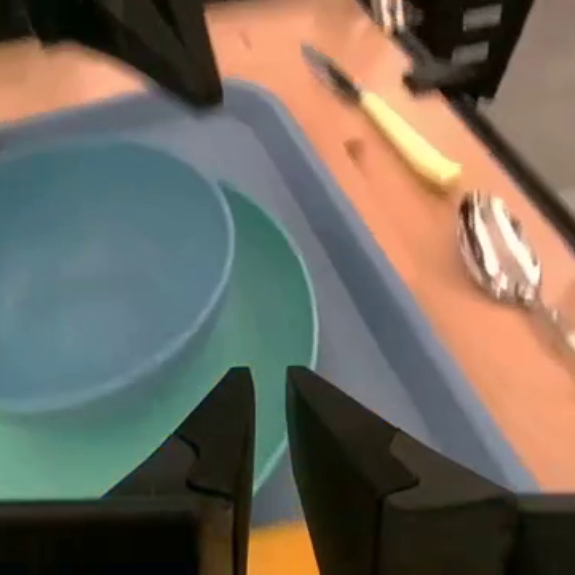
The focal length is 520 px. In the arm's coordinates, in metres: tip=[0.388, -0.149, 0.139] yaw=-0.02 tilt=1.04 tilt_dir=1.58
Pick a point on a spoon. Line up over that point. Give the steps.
Spoon: pixel (503, 264)
Going straight down, the gripper lands at: (256, 545)
Error right in the picture ≈ 0.143 m
Error up in the picture ≈ 0.140 m
Picture right, in the arm's axes = (cos(yaw), sin(yaw)) = (cos(-0.02), sin(-0.02)) = (1.000, -0.020)
Picture up, in the arm's axes = (-sin(yaw), cos(yaw)) = (0.020, 1.000)
Move = error right × picture right + error up × picture up = 0.143 × (1.000, -0.020) + 0.140 × (0.020, 1.000) = (0.146, 0.137) m
New position = tip + move = (0.388, -0.149) + (0.146, 0.137) = (0.534, -0.012) m
Length of the move = √(0.146² + 0.137²) = 0.200 m
Lined up before the move (within 0.02 m)? 0.200 ≥ 0.02, so no
